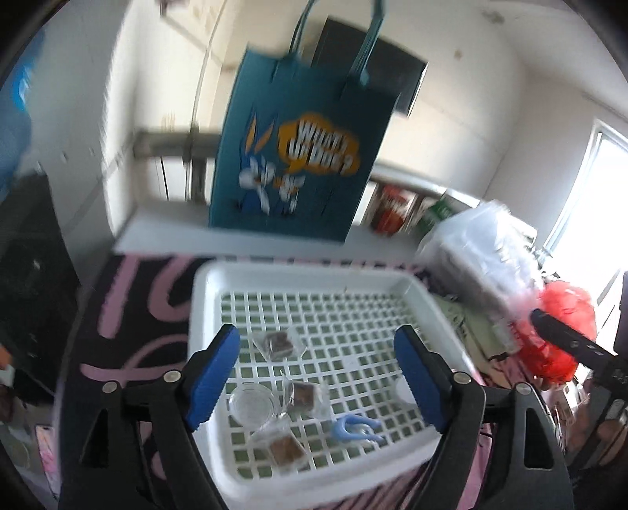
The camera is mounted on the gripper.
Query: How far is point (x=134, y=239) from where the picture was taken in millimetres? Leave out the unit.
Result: 292
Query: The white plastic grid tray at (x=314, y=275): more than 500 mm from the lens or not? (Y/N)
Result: N
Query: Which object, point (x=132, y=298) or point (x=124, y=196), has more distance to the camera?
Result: point (x=124, y=196)
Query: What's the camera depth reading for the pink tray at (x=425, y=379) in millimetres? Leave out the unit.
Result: no pink tray in view
